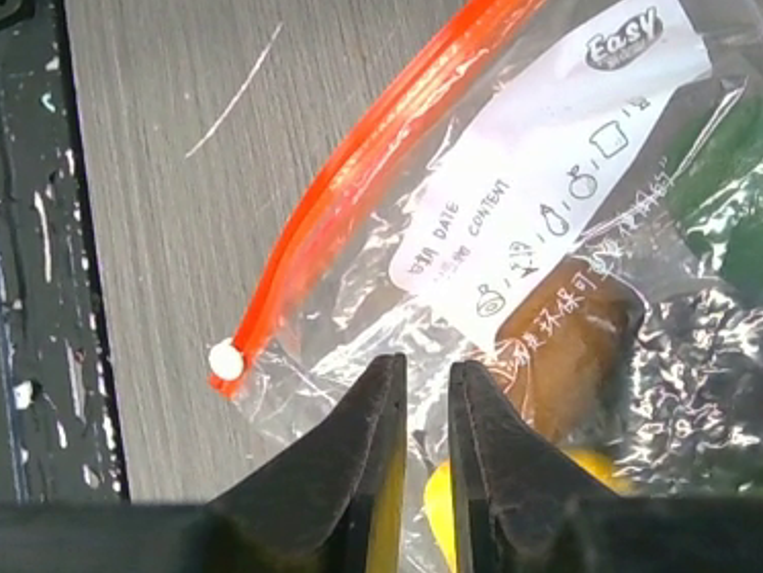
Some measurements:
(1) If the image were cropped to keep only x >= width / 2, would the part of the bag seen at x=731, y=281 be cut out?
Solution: no
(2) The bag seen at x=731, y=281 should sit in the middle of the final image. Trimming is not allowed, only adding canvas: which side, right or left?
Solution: right
